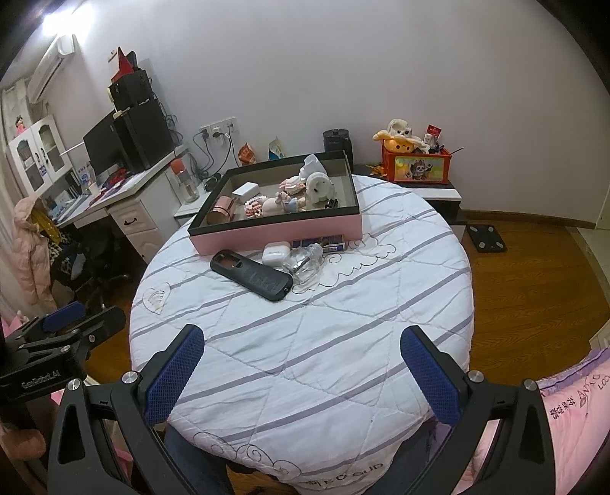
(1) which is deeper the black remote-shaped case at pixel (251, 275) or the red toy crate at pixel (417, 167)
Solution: The red toy crate
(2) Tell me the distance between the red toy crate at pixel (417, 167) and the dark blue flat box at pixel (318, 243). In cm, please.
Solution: 89.6cm
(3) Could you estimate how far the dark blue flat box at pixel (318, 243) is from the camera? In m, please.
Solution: 0.344m
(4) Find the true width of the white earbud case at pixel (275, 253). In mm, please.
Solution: 42mm
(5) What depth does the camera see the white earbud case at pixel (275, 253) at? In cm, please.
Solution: 34.1cm
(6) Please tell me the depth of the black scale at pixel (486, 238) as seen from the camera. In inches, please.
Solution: 45.8in
